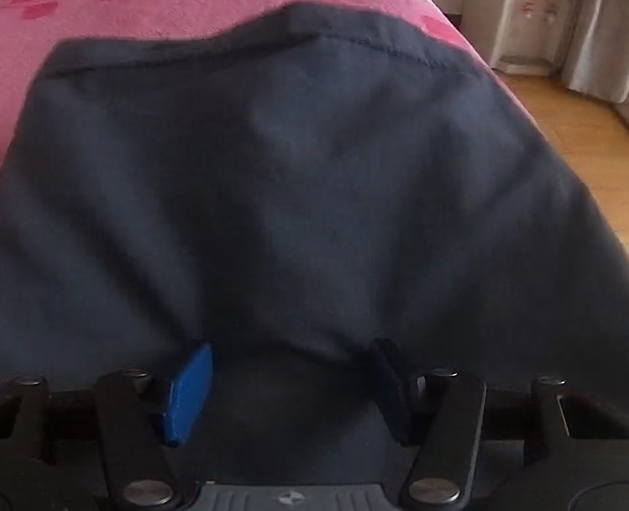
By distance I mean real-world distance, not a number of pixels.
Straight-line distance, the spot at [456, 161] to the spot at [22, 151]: 16.7 cm.
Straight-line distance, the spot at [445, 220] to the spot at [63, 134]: 14.4 cm.
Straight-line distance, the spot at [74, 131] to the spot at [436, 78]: 14.9 cm.
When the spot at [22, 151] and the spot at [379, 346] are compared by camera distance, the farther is the spot at [22, 151].
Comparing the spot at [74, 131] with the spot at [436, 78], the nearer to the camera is the spot at [74, 131].
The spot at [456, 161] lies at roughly 17.2 cm from the camera.
